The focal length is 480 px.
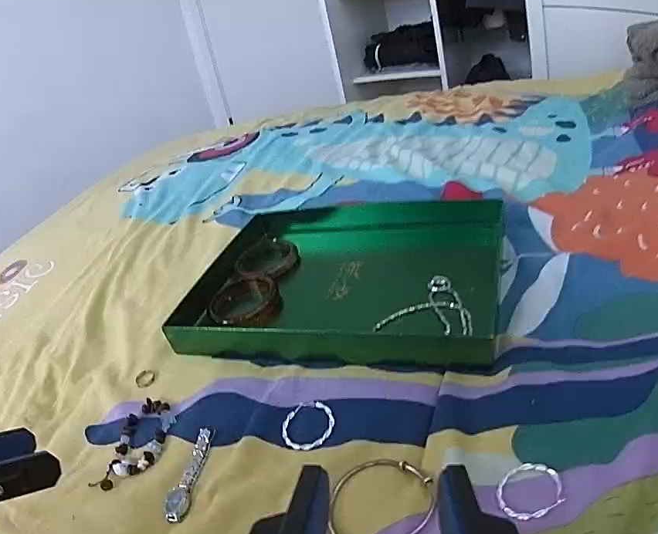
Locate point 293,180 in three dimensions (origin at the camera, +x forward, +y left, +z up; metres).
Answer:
(0.761, 0.058, 0.141)

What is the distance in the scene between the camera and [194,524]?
27.9cm

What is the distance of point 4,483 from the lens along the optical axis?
172 millimetres

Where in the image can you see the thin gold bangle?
(383, 511)

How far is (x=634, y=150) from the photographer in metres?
0.543

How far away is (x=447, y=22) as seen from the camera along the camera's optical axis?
1.499 m

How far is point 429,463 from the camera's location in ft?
0.884

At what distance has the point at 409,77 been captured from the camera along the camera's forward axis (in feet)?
5.862

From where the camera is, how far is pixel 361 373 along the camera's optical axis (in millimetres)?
359

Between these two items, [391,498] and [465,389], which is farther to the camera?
[465,389]

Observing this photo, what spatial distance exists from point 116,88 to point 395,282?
2.291 metres

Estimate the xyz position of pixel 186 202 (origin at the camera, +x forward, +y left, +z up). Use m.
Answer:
(0.820, 0.255, 0.121)

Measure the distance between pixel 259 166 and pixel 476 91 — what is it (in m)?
0.598

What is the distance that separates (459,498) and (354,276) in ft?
1.263

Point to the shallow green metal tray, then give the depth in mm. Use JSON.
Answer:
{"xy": [345, 346], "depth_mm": 363}

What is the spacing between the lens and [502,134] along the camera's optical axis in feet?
2.429

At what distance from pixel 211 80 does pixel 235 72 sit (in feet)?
0.578

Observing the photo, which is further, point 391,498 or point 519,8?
point 519,8

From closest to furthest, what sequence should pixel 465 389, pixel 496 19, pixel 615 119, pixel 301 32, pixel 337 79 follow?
1. pixel 465 389
2. pixel 615 119
3. pixel 496 19
4. pixel 337 79
5. pixel 301 32
